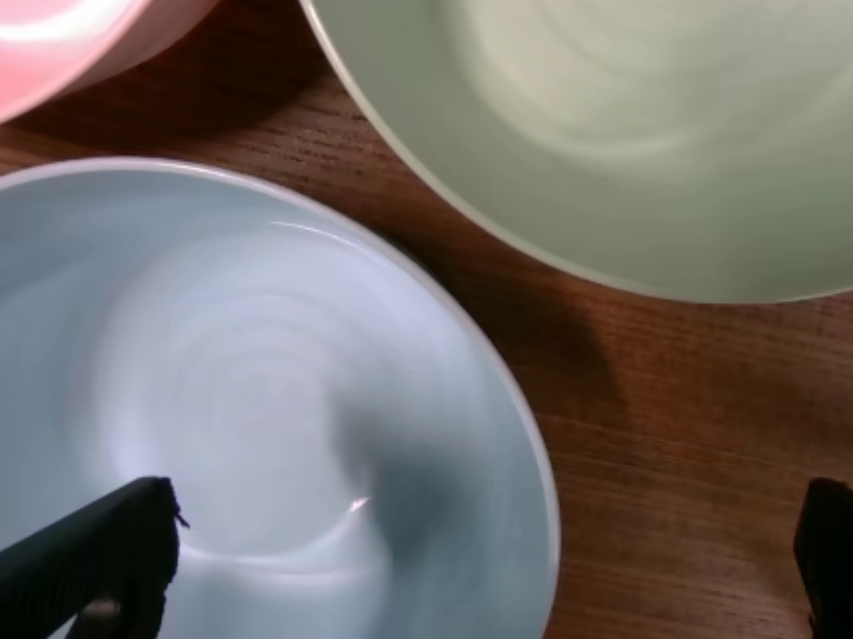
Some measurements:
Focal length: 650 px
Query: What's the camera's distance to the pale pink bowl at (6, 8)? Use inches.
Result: 5.0
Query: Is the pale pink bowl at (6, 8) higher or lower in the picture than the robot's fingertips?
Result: higher
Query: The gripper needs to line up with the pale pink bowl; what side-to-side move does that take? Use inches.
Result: left by 3.7
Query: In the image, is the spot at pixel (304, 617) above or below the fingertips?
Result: below
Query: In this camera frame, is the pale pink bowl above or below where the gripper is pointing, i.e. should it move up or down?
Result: up
